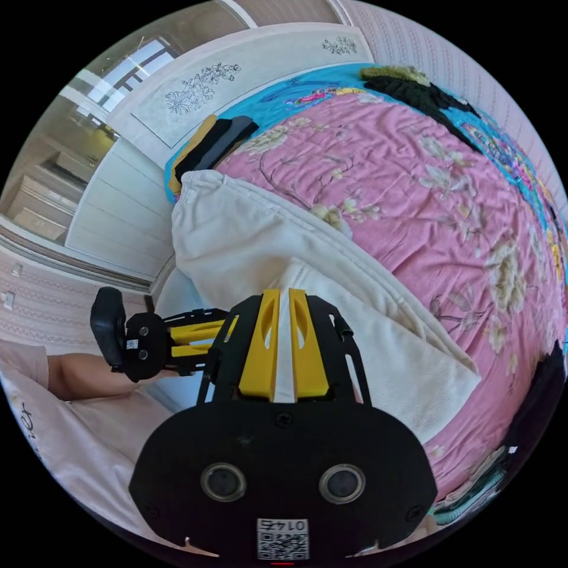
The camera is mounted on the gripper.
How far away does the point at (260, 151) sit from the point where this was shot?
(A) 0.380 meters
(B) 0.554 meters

A

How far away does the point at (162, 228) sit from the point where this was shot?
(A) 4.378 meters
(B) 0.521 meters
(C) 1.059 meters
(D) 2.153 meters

C

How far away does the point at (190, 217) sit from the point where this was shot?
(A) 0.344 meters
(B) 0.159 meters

A

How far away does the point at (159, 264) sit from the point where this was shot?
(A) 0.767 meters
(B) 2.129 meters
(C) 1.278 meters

C

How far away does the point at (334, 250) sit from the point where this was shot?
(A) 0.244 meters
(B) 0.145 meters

A

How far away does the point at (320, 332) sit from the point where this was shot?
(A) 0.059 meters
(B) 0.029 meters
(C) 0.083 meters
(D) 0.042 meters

C

